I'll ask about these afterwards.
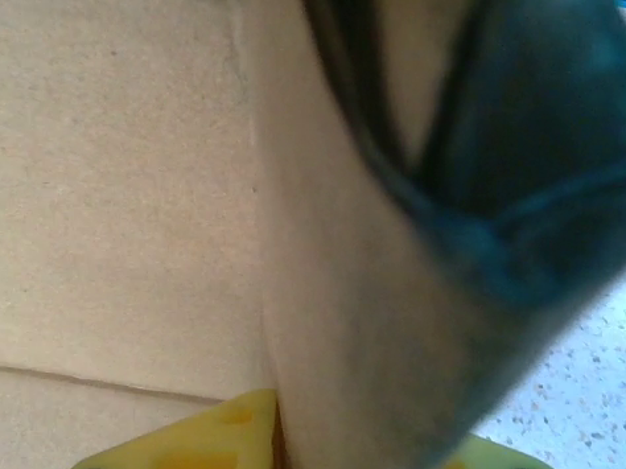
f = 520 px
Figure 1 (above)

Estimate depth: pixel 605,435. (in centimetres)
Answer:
20.6
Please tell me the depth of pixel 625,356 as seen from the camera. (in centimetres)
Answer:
22.1
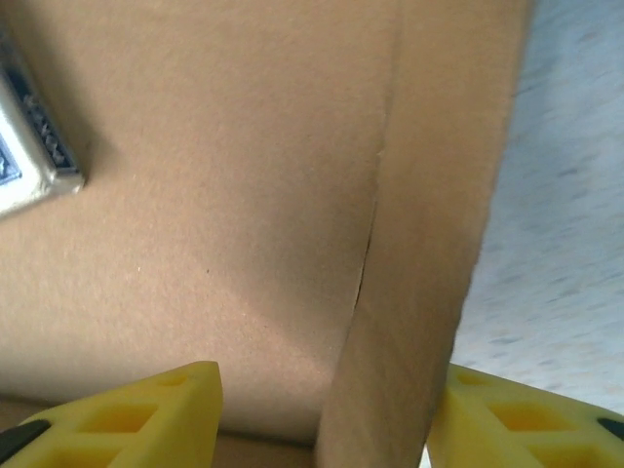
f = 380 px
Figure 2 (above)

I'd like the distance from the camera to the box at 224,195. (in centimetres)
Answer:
11.7
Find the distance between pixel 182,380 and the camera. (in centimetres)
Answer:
7.9
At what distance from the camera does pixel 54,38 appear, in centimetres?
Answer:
11.0
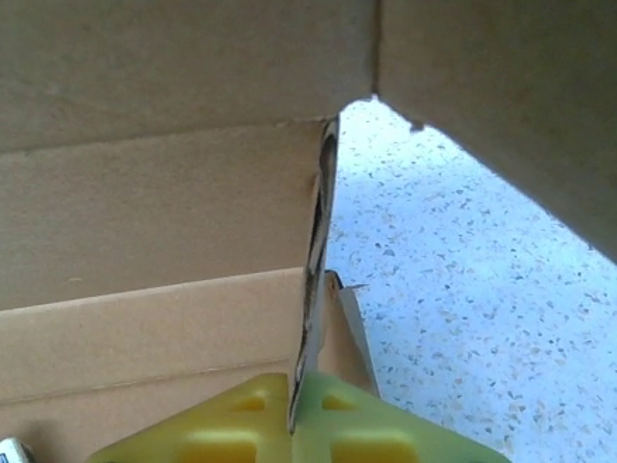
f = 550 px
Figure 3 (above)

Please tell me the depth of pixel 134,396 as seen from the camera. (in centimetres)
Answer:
22.4
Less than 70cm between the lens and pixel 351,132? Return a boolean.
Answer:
true
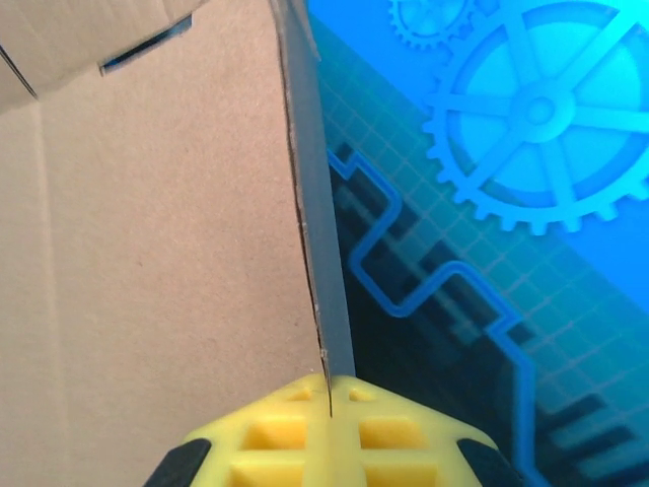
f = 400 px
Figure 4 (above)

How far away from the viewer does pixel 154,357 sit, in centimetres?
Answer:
15.8
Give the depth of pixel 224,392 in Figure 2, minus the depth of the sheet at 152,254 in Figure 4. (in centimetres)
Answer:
-2.8
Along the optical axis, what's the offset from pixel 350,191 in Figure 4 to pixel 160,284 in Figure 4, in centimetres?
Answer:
-48.4
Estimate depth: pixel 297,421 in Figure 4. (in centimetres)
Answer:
7.1
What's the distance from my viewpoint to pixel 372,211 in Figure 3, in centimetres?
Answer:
29.0
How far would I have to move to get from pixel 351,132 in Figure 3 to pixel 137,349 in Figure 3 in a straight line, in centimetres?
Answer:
17.7
